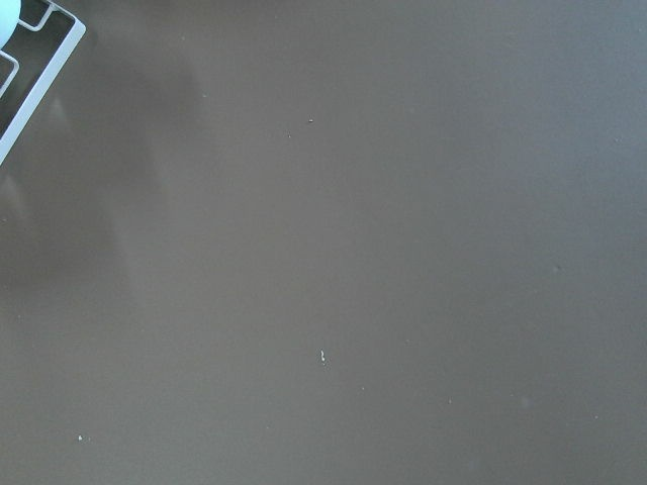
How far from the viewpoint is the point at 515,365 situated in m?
0.38

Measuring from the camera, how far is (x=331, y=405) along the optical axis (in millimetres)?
381

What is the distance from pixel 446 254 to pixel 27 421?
1.218 feet

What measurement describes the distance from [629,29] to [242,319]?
400 mm

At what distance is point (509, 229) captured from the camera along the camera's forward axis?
38.3cm

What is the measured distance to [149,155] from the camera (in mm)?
393

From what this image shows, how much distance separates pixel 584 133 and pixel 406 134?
0.477ft

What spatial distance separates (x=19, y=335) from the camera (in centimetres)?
38.9

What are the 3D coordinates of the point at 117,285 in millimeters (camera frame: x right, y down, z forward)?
(-171, 33, 389)

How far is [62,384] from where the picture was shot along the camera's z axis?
387 millimetres

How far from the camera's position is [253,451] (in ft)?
1.25

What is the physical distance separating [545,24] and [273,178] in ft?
0.85

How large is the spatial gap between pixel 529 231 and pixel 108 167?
0.35m

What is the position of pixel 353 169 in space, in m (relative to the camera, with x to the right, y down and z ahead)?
(0.024, -0.063, 0.388)

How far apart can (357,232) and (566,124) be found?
0.634 feet

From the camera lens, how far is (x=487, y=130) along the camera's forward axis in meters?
0.39

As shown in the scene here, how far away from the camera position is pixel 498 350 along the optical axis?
0.38 m

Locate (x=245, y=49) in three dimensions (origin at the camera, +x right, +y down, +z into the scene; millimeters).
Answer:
(-66, -165, 394)
